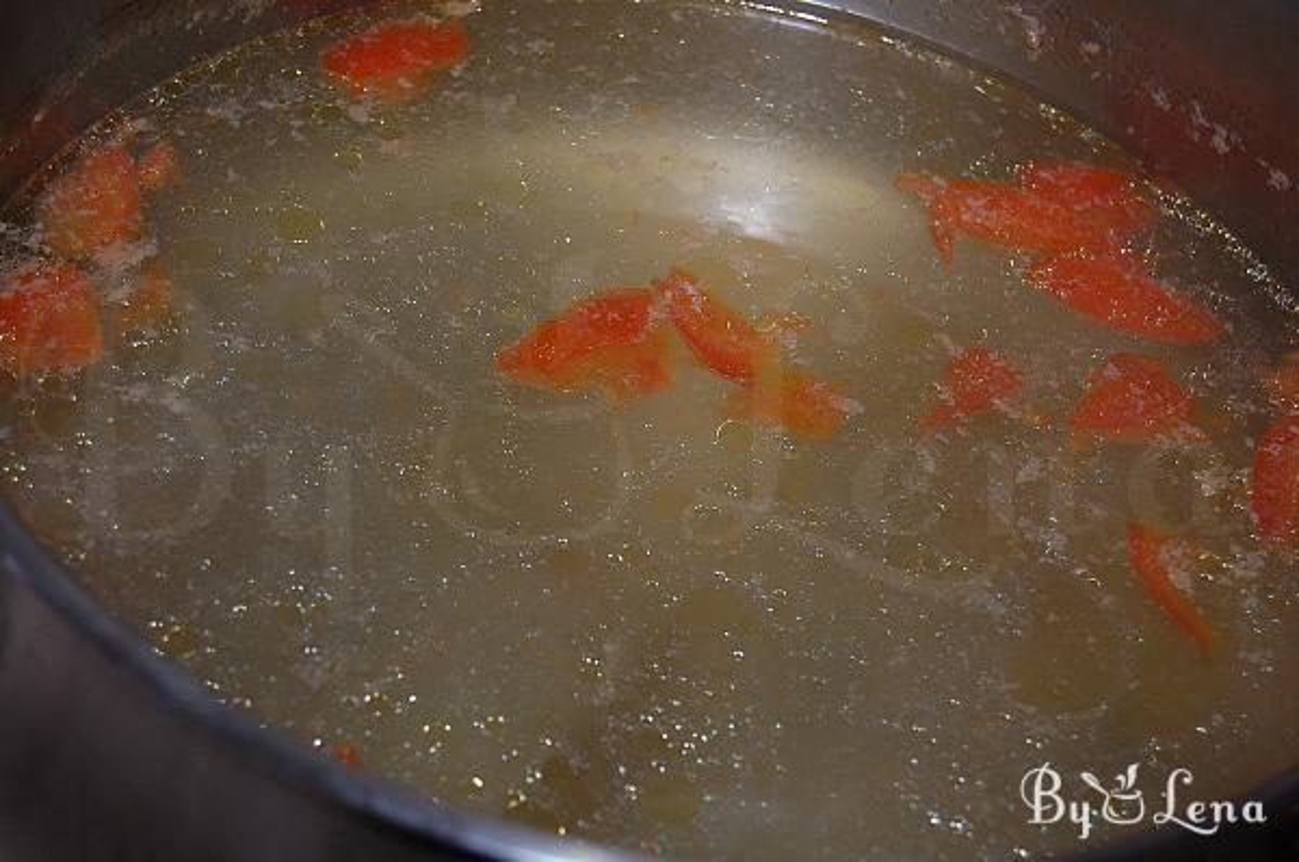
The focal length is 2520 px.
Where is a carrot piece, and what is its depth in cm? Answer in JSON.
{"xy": [1005, 217], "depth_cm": 46.0}
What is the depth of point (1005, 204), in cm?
46.4
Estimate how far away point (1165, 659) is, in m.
0.39
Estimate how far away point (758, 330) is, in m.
0.43
